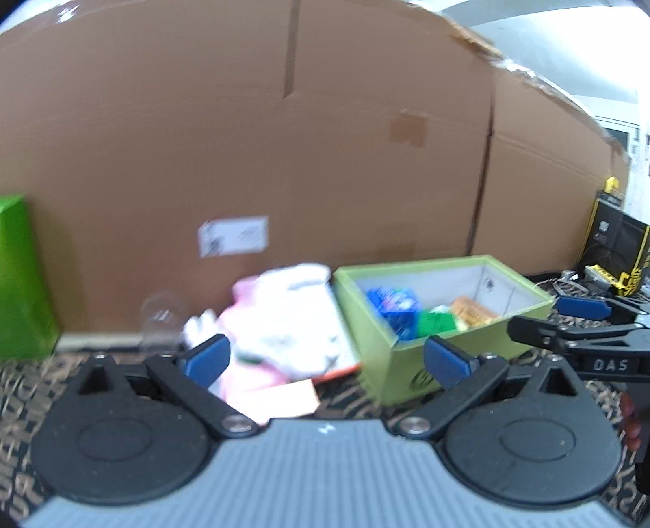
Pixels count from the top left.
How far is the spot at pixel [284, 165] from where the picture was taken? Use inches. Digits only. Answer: 13.4
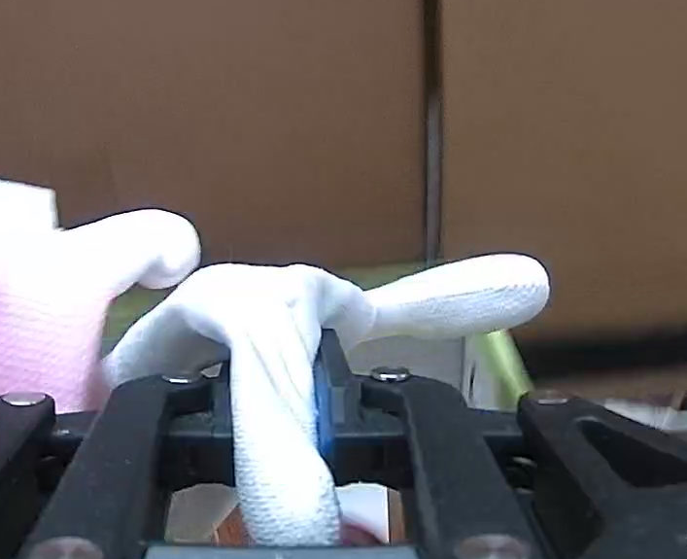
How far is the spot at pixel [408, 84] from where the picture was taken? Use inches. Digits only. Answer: 10.7
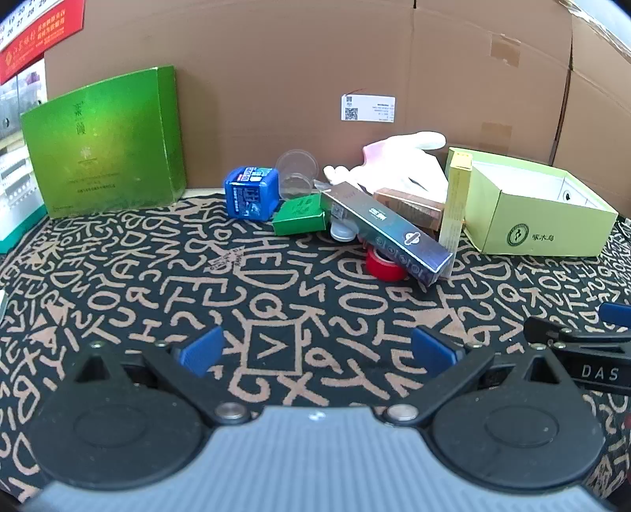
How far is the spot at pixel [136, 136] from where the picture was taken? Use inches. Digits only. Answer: 12.8
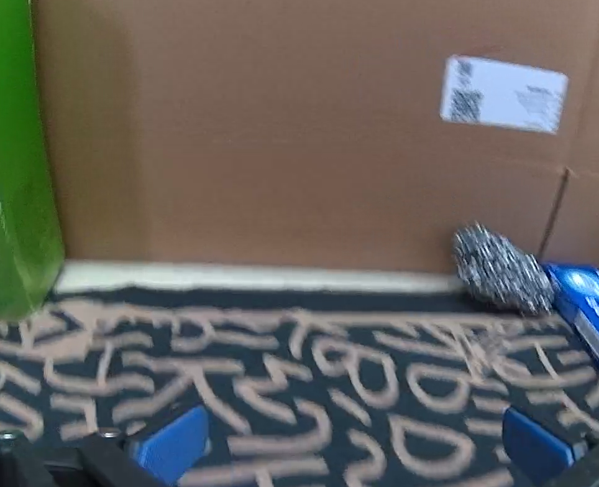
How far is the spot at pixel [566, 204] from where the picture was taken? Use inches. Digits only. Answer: 11.6
